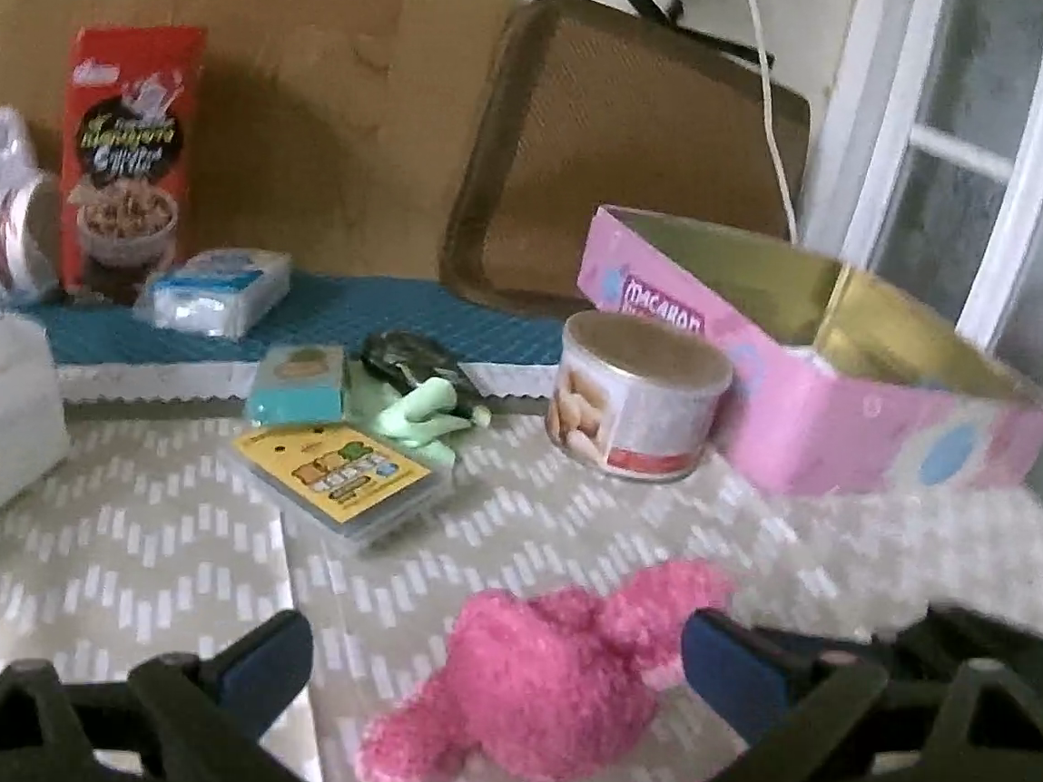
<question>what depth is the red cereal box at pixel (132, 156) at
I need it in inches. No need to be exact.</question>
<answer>13 inches.</answer>
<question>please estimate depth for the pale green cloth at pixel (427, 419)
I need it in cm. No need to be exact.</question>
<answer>30 centimetres.</answer>
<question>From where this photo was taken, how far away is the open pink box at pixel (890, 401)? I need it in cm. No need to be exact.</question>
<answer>31 centimetres.</answer>
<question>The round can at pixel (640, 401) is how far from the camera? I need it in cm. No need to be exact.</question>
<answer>30 centimetres.</answer>
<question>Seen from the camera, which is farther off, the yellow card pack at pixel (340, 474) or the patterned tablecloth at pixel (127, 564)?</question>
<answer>The yellow card pack.</answer>
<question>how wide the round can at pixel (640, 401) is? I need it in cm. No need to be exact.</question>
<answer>8 centimetres.</answer>
